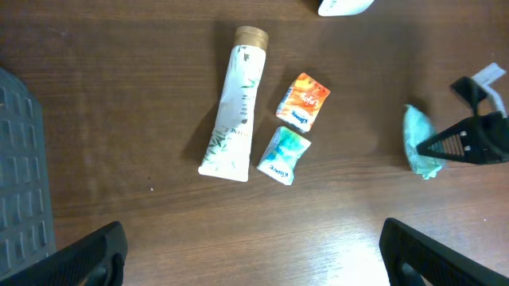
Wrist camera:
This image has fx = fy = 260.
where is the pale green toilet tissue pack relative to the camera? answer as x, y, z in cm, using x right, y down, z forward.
(26.9, -2.1, 42.0)
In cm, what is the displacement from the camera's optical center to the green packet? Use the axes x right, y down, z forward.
(4.8, 0.3, 36.6)
